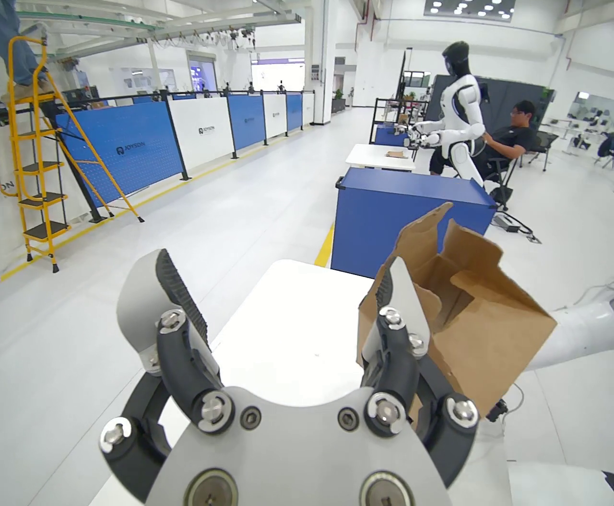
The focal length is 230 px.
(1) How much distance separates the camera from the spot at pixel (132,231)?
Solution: About 225.5 centimeters from the camera.
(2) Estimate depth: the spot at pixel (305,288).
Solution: Somewhere near 66.8 centimeters.
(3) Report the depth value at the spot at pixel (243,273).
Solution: Looks like 175.7 centimeters.
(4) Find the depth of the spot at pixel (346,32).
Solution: It's about 573.0 centimeters away.
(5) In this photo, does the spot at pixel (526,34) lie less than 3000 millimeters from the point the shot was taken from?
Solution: no
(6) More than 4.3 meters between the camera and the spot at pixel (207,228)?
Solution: no
